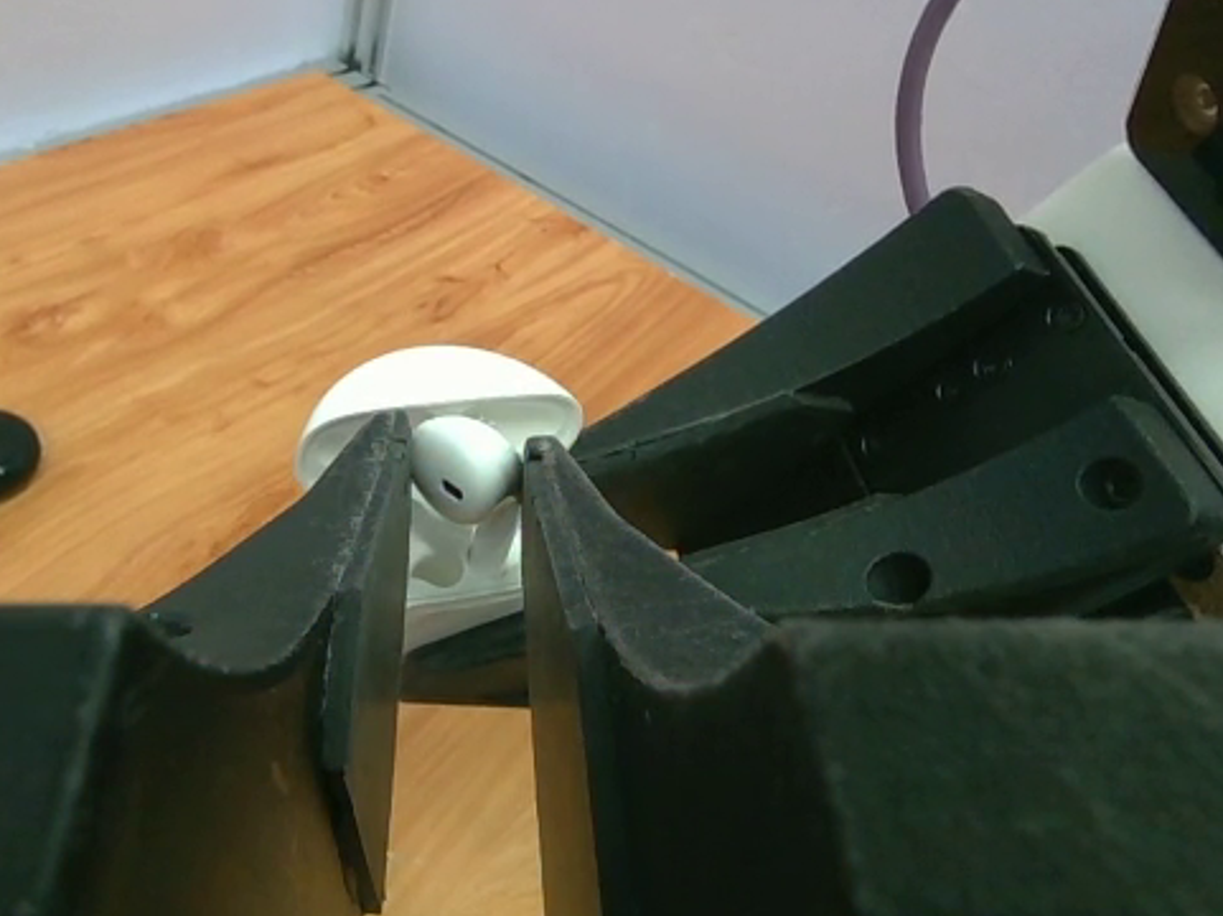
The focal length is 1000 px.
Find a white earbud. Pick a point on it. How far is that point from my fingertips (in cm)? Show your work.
Where the fingertips would meet: at (465, 451), depth ≈ 14.9 cm
White earbud: at (461, 466), depth ≈ 13.8 cm
Forward = object depth - fingertip depth = 13.8 - 14.9 = -1.1 cm
Right of the fingertips ≈ -0.1 cm
Down from the fingertips ≈ 0.1 cm
Distance = √(forward² + right² + down²) = √((-1.1)² + (-0.1)² + 0.1²) = 1.1 cm
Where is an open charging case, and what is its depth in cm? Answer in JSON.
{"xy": [443, 390], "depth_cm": 15.2}
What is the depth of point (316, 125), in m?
0.77
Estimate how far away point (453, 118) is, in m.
0.90
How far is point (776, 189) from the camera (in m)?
0.74
